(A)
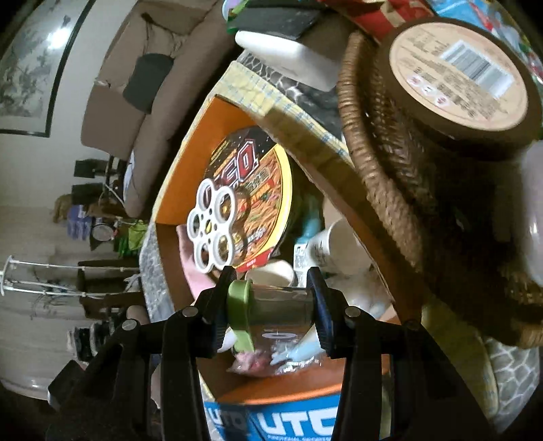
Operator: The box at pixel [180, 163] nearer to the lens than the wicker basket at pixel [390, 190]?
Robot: No
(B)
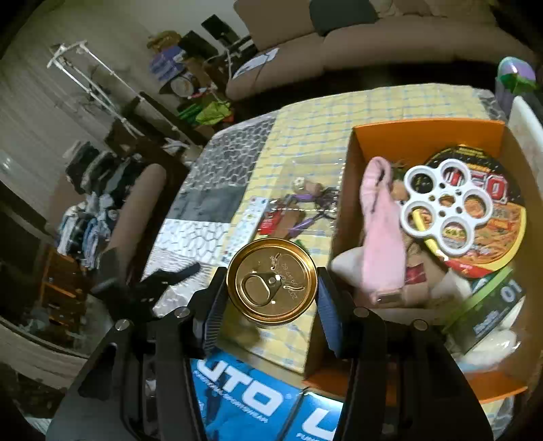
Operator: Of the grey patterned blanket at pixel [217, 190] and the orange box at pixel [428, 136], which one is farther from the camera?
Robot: grey patterned blanket
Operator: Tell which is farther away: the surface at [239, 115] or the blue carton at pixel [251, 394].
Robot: surface at [239, 115]
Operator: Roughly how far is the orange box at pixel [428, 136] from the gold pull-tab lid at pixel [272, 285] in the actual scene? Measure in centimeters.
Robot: 26.1
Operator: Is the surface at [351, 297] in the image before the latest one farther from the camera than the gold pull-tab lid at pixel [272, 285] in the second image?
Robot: Yes
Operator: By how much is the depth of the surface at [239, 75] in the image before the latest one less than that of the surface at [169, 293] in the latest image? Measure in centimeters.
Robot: 9.6
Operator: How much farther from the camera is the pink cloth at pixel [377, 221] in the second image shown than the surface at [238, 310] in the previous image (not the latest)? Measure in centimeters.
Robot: 10.8
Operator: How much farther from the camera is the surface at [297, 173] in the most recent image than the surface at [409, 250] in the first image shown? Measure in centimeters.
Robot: 29.8
